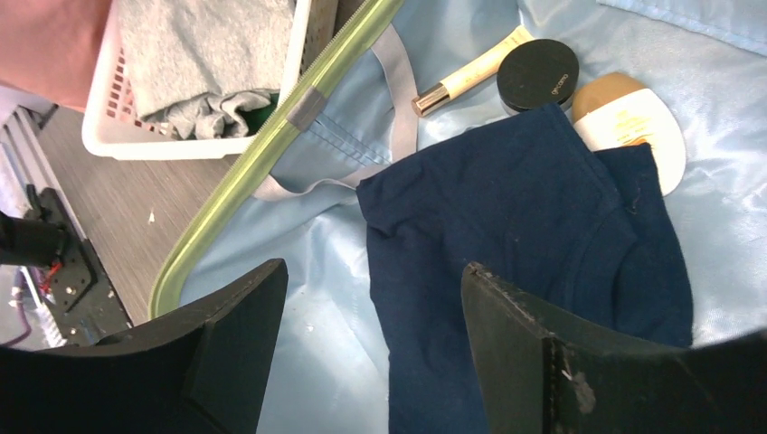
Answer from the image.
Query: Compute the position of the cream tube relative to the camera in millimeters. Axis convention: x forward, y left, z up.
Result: (331, -82, 126)
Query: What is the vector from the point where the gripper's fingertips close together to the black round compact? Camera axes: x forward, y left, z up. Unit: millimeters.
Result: (163, -132, 142)
